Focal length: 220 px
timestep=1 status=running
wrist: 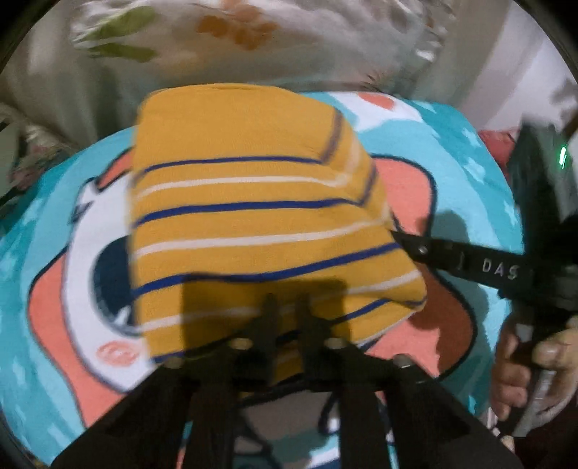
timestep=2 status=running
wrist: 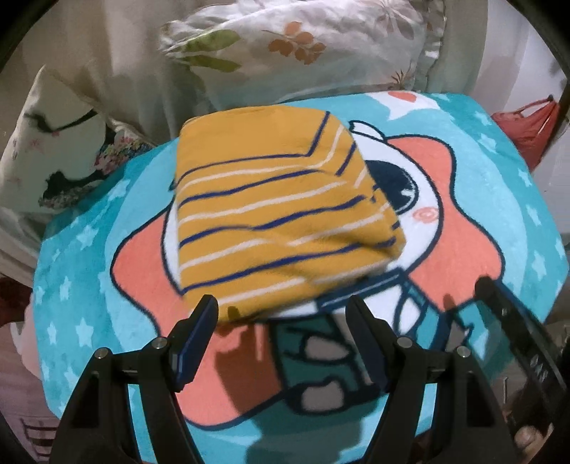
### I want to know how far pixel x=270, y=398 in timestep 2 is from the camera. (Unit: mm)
164

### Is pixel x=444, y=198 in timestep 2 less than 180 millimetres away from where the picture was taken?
Nope

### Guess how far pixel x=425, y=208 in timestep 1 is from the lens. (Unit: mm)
204

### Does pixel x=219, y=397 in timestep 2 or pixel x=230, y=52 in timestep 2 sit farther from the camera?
pixel x=230, y=52 in timestep 2

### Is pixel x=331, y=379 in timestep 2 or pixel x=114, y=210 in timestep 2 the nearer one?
pixel x=331, y=379 in timestep 2

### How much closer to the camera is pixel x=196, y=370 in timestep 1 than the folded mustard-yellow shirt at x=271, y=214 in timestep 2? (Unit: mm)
118

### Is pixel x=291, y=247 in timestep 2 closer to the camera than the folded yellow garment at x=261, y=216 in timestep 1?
Nope

